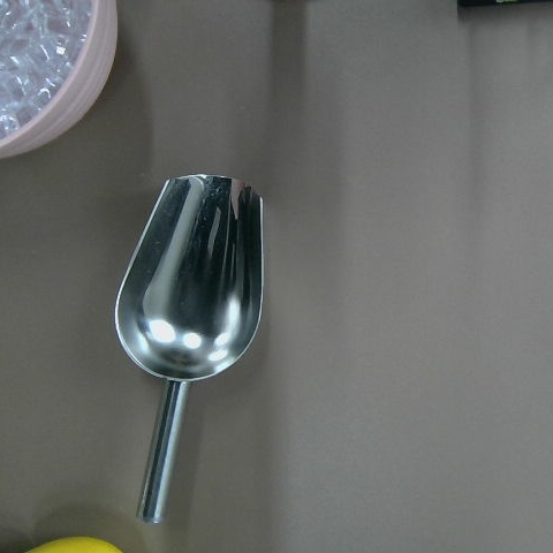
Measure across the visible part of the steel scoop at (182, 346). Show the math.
Physical span ≈ 8.2 cm
Edge pixels: (116, 319), (230, 366)
Apparent span = sqrt((230 - 116)^2 + (366 - 319)^2) = 123 px
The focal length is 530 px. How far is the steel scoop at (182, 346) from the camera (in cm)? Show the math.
Distance from the camera = focal length * physical span / apparent span = 530 * 8.2 / 123 = 35.3 cm
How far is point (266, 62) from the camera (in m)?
0.395
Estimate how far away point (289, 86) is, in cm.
39.5
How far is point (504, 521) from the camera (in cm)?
40.8
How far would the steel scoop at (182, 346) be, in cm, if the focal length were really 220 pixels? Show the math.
Distance from the camera = focal length * physical span / apparent span = 220 * 8.2 / 123 = 14.7 cm
